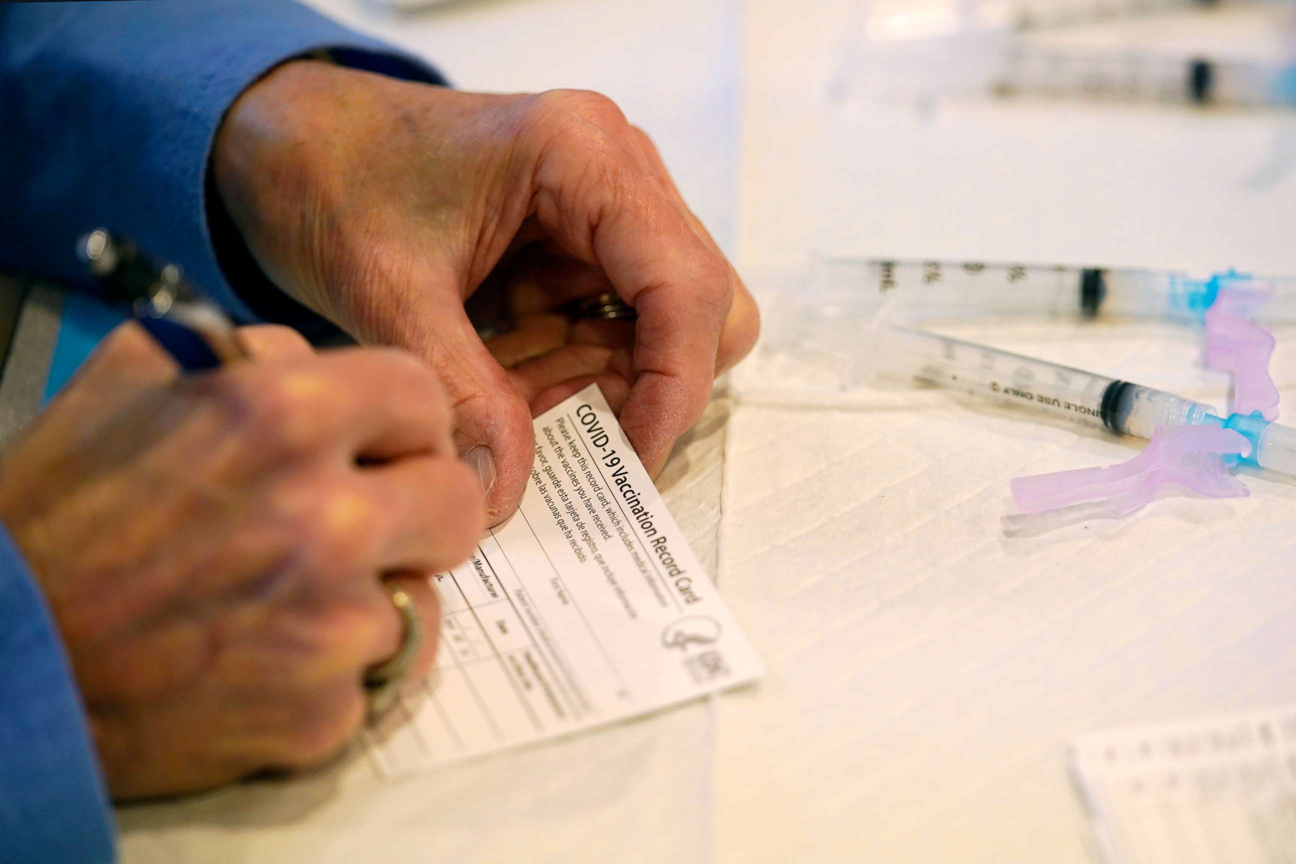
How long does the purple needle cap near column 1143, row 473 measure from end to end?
Around 5.2 centimetres, longest side.
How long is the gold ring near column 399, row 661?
Around 2.3 centimetres long.
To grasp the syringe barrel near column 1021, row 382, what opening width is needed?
I'd estimate 1.1 centimetres.
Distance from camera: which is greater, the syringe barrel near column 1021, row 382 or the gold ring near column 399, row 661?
It's the syringe barrel.
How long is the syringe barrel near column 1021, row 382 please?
Around 8.4 centimetres, longest side.
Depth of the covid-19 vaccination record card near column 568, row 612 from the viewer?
Approximately 28.5 centimetres.
